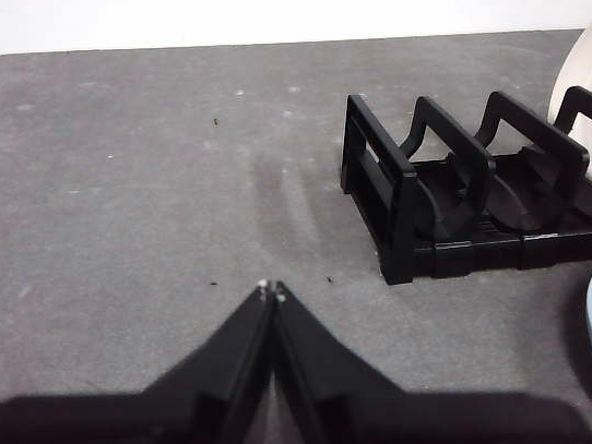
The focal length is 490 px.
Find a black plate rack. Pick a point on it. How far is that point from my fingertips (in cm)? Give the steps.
Where the fingertips would meet: pixel (271, 298), depth: about 13.3 cm
Black plate rack: pixel (471, 211), depth: about 29.5 cm
Ahead = object depth - fingertip depth = 29.5 - 13.3 = 16.2 cm
Right of the fingertips: about 11.8 cm
Down from the fingertips: about -1.9 cm
Distance = sqrt(ahead^2 + right^2 + down^2) = sqrt(16.2^2 + 11.8^2 + (-1.9)^2) = 20.1 cm
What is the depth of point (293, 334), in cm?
9.9
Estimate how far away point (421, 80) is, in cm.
61.5
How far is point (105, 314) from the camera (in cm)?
28.5
